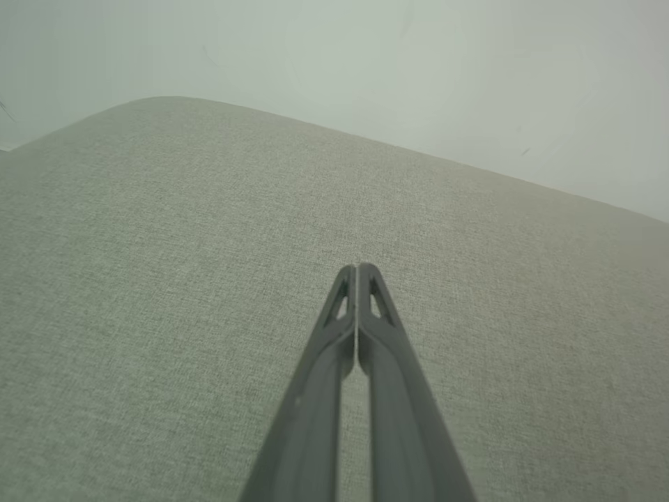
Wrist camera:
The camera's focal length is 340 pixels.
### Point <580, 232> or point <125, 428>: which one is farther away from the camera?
point <580, 232>

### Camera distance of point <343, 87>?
approx. 0.602 meters

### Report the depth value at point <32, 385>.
approx. 0.158 meters

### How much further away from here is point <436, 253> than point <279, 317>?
approx. 0.062 meters

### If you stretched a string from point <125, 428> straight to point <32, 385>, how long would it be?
approx. 0.051 meters

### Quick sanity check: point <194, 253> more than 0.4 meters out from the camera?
no

